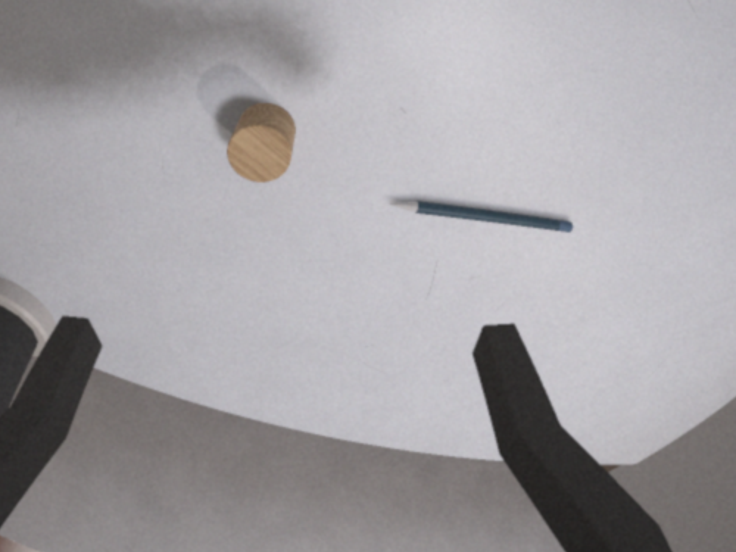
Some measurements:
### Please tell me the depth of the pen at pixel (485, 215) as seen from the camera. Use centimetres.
24.2 centimetres

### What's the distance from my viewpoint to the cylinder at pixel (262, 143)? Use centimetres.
17.8 centimetres

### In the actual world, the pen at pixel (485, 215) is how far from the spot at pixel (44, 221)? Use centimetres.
28.8 centimetres

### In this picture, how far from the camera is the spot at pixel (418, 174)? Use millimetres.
228 millimetres

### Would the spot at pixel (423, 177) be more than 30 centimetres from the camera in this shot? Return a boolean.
false

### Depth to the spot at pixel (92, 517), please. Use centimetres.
39.4 centimetres

